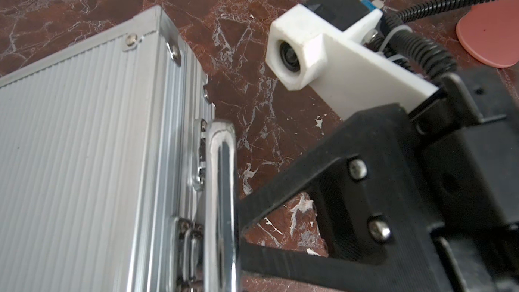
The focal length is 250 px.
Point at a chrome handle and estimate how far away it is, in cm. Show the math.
Pixel: (222, 266)
Edge pixels: (203, 254), (238, 253)
Apparent size = √((238 − 203)² + (254 − 253)²) = 35 px
True size ≈ 1.0 cm
Depth = focal length × true size ÷ apparent size = 250 × 1.0 ÷ 35 = 7.1 cm
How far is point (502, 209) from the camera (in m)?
0.068
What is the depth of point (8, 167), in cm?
12.1
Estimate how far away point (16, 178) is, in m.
0.117
